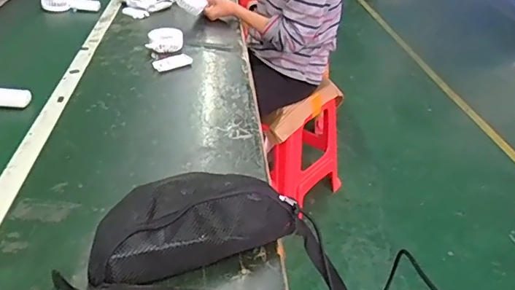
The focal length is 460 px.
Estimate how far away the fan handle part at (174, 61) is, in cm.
113.5
